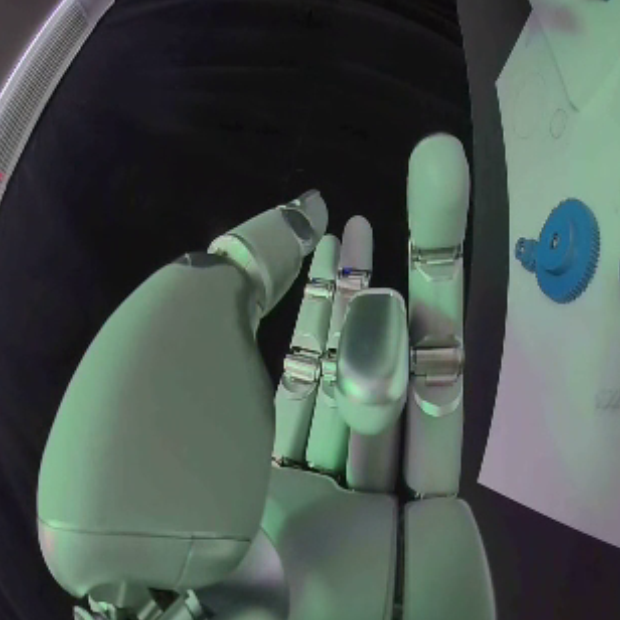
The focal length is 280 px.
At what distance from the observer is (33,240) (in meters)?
0.643

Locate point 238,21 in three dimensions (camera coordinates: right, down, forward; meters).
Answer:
(-0.221, -0.875, 0.781)

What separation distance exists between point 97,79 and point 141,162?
0.613m

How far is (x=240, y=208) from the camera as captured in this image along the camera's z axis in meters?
0.640

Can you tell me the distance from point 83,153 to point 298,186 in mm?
817

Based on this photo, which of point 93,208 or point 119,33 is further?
point 119,33

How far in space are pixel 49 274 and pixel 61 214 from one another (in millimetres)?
184

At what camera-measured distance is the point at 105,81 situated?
2.532ft

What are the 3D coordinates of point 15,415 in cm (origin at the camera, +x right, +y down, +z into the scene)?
(-97.5, 30.5, 53.1)

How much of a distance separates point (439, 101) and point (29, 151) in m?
1.699

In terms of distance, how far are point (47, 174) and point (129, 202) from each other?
1.808 feet

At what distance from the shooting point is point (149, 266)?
615 millimetres

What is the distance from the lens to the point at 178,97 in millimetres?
720

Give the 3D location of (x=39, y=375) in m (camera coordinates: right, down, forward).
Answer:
(-0.833, 0.175, 0.561)

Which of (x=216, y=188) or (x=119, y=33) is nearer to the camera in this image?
(x=216, y=188)

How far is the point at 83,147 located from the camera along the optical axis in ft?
2.316

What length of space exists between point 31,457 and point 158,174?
0.855 metres

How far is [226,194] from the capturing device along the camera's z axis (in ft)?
2.124

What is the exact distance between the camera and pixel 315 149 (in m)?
0.666

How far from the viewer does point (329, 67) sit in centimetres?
72.0
